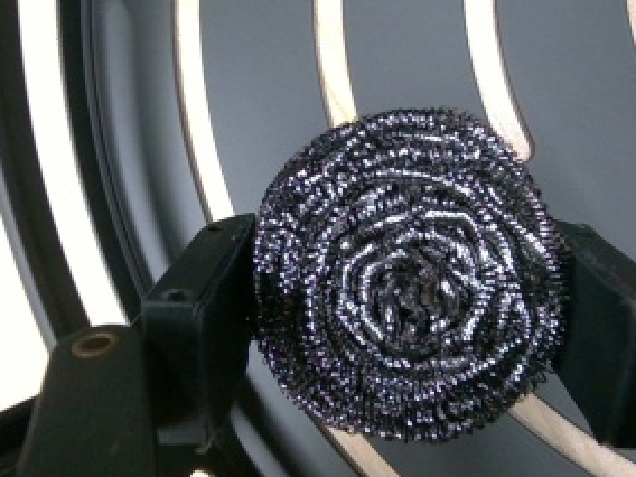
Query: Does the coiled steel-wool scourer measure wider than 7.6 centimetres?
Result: No.
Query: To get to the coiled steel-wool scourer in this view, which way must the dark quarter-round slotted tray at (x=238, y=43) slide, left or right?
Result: Right.
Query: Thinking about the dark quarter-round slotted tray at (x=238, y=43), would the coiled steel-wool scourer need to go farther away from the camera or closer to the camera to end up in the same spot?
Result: Farther.
